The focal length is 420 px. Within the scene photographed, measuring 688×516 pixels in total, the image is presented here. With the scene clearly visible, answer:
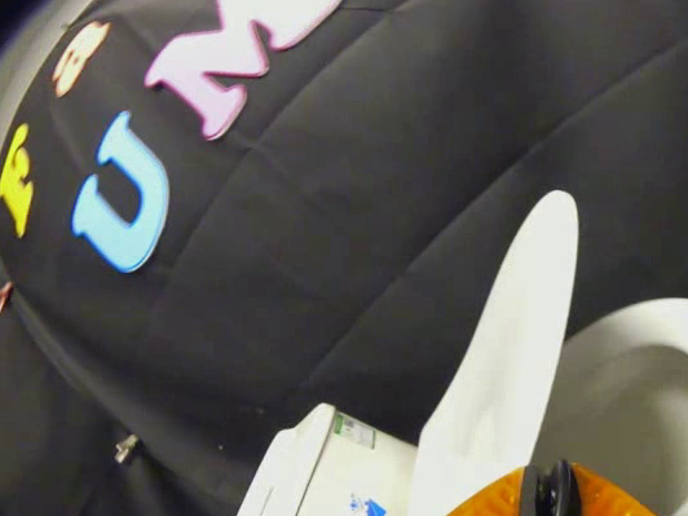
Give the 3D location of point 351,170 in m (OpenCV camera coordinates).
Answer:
(0.003, -0.160, 0.686)

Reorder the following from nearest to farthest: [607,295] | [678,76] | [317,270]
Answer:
1. [678,76]
2. [607,295]
3. [317,270]

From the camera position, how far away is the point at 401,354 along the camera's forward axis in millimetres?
793

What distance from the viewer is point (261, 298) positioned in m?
0.837

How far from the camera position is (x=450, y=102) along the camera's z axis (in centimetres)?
59.6

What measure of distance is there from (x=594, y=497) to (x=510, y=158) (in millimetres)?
595

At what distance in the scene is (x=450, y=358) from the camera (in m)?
0.767

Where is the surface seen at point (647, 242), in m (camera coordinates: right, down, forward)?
(0.484, -0.041, 0.561)

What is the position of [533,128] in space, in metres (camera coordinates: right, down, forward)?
(0.262, -0.230, 0.566)

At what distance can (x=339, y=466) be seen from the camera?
1.579 ft

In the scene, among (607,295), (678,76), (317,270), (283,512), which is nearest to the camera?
(283,512)

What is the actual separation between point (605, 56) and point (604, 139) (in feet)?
0.513

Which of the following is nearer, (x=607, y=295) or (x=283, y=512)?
(x=283, y=512)

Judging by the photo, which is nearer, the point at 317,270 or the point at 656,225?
the point at 656,225

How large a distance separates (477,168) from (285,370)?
610 mm

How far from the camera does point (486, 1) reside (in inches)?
20.49

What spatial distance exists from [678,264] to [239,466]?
127.9 centimetres

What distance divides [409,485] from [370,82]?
2.167ft

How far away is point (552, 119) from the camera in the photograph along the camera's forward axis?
1.806ft

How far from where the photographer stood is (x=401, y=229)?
2.276 feet

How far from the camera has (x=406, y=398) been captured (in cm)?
84.1

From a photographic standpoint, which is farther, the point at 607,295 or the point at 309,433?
the point at 607,295

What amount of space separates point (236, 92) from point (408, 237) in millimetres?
445
